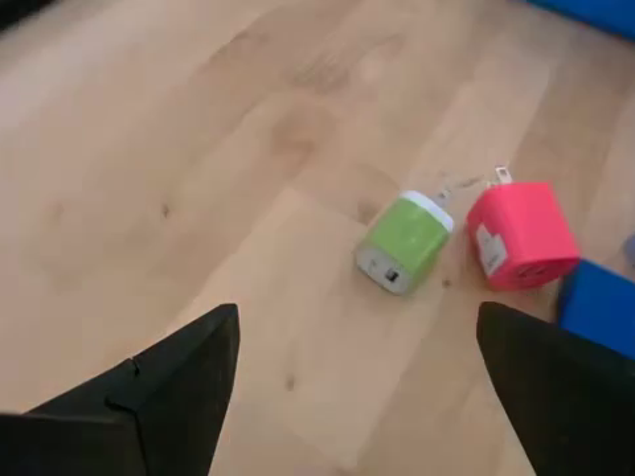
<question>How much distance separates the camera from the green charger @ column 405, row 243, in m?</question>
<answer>0.175 metres.</answer>
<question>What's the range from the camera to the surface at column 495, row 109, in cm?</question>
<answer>26.0 centimetres.</answer>
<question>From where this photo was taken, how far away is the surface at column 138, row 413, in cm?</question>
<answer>5.9 centimetres.</answer>
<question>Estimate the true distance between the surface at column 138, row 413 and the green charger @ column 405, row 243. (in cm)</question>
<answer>13.3 centimetres.</answer>
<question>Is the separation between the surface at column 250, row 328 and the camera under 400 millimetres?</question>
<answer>Yes.</answer>
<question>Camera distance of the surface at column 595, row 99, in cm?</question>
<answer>27.0 centimetres.</answer>
